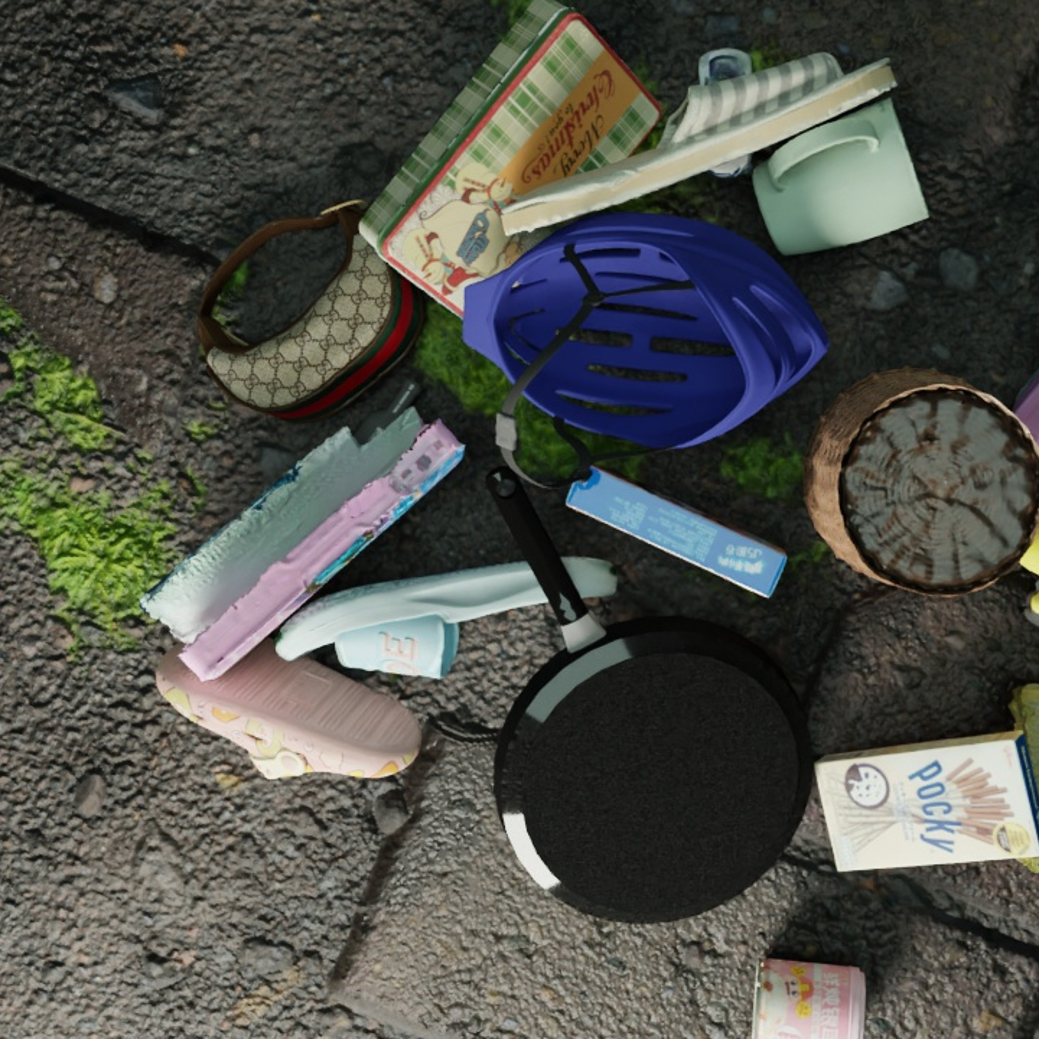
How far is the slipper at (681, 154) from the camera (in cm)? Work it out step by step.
Edge pixels: (498, 216), (895, 77)
True span across the view ~ 27.4 cm
Span in pixels = sqrt((895 - 498)**2 + (216 - 77)**2) = 421 px
Focal length ~ 1320 px
Distance = focal length * true span / span in pixels = 1320 * 27.4 / 421 = 85.9 cm
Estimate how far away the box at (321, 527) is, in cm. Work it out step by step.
Edge pixels: (178, 656), (442, 423)
True span across the view ~ 23.9 cm
Span in pixels = sqrt((442 - 178)**2 + (656 - 423)**2) = 352 px
Distance = focal length * true span / span in pixels = 1320 * 23.9 / 352 = 89.6 cm
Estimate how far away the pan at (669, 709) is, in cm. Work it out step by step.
Edge pixels: (497, 468), (726, 901)
True span across the view ~ 33.2 cm
Span in pixels = sqrt((726 - 497)**2 + (901 - 468)**2) = 490 px
Distance = focal length * true span / span in pixels = 1320 * 33.2 / 490 = 89.4 cm
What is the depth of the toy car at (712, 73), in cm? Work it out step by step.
Edge pixels: (724, 48), (724, 178)
True span across the view ~ 9.2 cm
Span in pixels = 178 - 48 = 130 px
Distance = focal length * true span / span in pixels = 1320 * 9.2 / 130 = 93.4 cm
